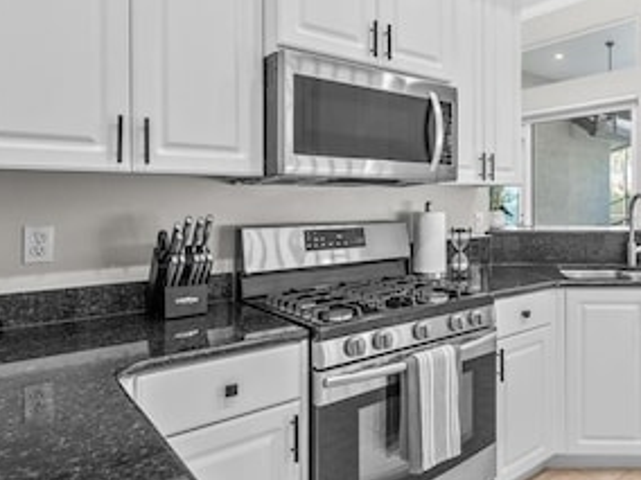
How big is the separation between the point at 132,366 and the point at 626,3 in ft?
16.6

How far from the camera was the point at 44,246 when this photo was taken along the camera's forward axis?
195cm

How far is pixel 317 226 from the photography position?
2357 mm

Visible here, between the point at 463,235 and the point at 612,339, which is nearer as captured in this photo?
the point at 612,339

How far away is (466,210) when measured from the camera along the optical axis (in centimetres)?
294

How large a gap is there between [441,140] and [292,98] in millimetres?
639

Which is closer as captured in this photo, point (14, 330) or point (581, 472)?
point (14, 330)

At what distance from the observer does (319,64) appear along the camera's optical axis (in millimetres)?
1957

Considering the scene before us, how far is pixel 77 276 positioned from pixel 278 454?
0.85 meters

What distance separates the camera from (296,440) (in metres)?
1.70

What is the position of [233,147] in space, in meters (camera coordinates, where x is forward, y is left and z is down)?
(1.93, 0.25, -0.30)

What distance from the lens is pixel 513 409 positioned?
2281 millimetres

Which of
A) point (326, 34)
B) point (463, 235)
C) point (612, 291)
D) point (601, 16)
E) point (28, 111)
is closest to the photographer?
point (28, 111)

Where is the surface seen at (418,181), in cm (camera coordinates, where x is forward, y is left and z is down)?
(219, -40, -23)

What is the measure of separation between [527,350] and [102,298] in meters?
1.57

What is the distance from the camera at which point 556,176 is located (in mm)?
5790

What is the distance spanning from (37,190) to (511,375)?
177 cm

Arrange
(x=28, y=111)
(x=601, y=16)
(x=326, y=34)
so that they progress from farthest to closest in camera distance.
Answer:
(x=601, y=16), (x=326, y=34), (x=28, y=111)

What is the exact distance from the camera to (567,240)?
293cm

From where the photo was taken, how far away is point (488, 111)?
2.64 metres

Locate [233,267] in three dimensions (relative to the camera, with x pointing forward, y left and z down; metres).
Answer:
(2.24, 0.28, 0.09)

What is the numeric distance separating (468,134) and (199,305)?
1.39 meters
